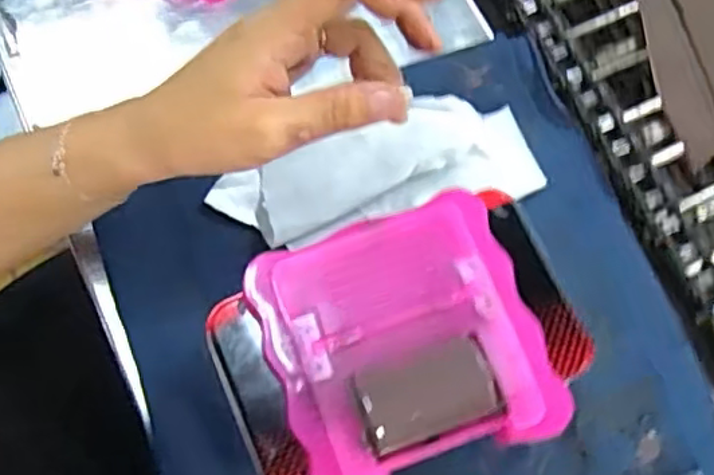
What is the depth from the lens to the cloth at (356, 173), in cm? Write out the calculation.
Opposite edges: (209, 205), (524, 138)
Physical size across the view ≈ 19.0 cm
Apparent size = √((524 - 209)² + (205 - 138)²) = 322 px
Focal length ≈ 750 px
Distance = focal length · physical size / apparent size = 750 · 19.0 / 322 = 44.3 cm
